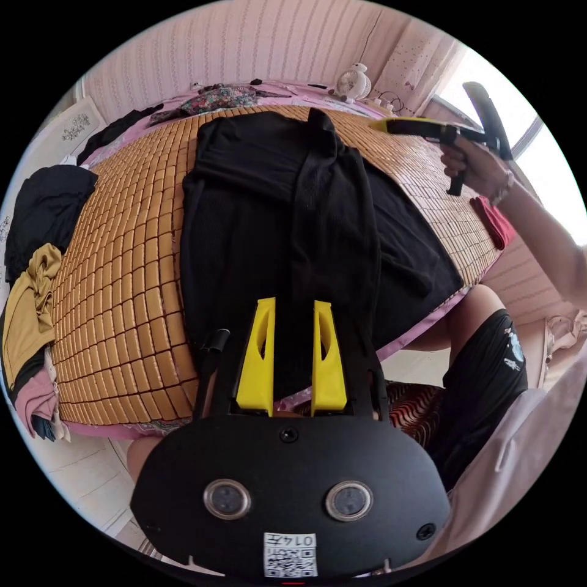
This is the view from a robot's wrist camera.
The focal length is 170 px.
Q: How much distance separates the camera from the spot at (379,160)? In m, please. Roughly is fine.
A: ~0.33 m
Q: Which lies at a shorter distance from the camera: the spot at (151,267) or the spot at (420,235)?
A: The spot at (151,267)
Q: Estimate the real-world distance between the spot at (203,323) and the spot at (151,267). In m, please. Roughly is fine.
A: ~0.11 m
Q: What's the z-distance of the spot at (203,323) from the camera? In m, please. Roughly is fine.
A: ~0.17 m
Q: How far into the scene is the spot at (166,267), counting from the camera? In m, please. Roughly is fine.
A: ~0.18 m
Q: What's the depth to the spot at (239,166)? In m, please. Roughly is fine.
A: ~0.24 m
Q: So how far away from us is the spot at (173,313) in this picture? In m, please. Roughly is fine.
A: ~0.17 m
